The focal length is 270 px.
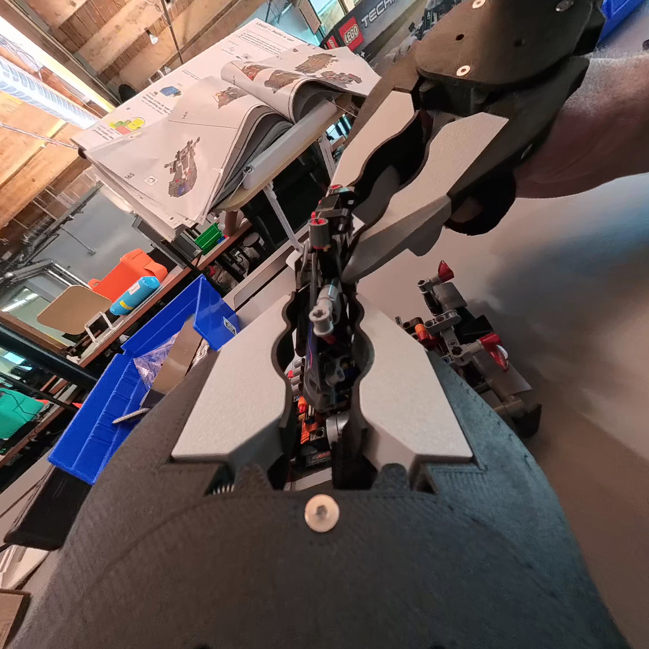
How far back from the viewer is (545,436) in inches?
5.46

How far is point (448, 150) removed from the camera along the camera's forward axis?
0.417 feet

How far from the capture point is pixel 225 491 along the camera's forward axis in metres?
0.063

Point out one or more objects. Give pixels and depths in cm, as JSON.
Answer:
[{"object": "open instruction booklet", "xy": [210, 116], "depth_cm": 38.4}, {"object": "slim Lego Technic sub-assembly", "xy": [325, 316], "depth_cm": 9.9}, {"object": "bench", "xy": [526, 245], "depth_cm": 22.8}, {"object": "larger partly built Lego model", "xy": [467, 351], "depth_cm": 13.8}, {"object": "blue parts bin", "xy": [101, 421], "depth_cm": 36.4}]

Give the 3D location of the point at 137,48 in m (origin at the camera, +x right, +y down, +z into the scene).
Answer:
(-3.201, -4.707, 4.650)

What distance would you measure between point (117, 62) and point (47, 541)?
23.344ft

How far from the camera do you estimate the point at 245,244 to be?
145.2cm

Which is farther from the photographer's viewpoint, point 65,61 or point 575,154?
point 65,61

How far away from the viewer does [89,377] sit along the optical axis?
814mm

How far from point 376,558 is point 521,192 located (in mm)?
215

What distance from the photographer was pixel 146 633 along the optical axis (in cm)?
3.7

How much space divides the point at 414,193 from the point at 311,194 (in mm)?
1363

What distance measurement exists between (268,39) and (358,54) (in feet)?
0.581

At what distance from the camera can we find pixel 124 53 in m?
4.587

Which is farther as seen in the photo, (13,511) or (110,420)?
(13,511)

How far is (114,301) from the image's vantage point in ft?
6.448

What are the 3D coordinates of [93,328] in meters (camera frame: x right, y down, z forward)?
(-1.545, 0.028, 1.821)

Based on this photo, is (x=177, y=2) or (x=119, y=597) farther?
(x=177, y=2)
